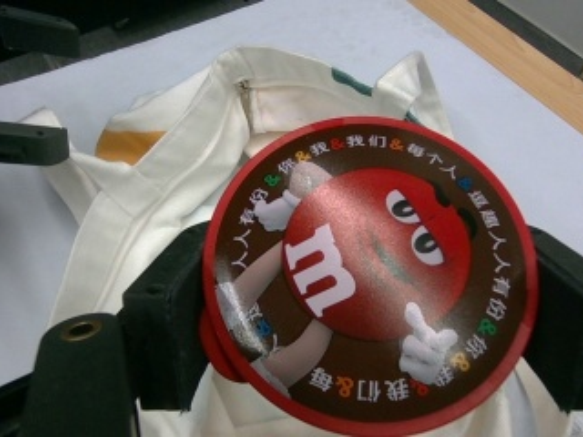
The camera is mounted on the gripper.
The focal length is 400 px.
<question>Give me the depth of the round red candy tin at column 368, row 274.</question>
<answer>7.8cm</answer>
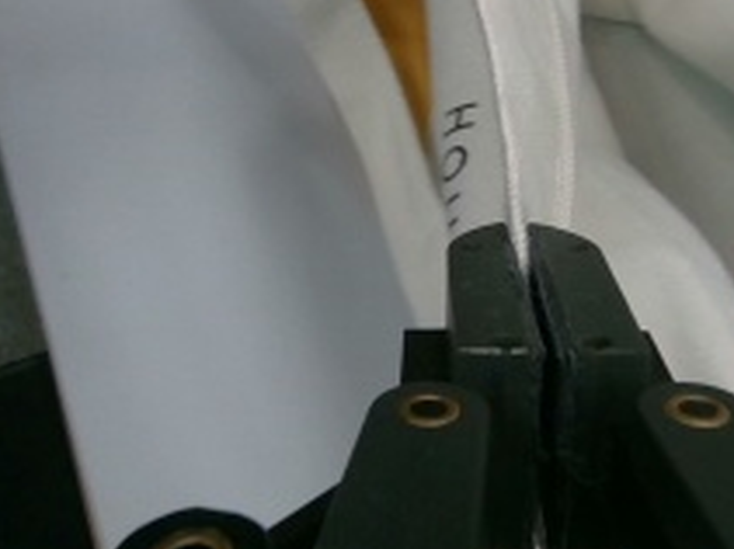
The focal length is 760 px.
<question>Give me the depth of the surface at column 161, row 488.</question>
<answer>22.1cm</answer>
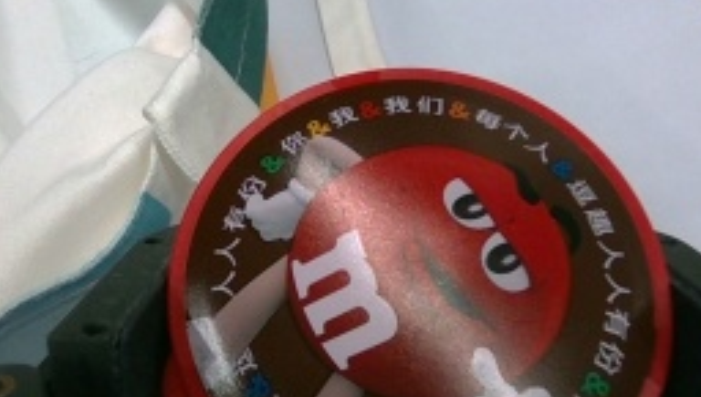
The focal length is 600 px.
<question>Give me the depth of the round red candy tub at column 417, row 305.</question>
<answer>7.9cm</answer>
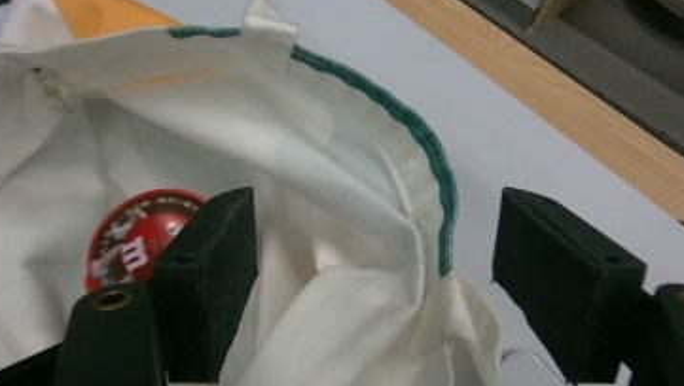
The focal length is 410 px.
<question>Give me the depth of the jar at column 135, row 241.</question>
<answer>18.9cm</answer>
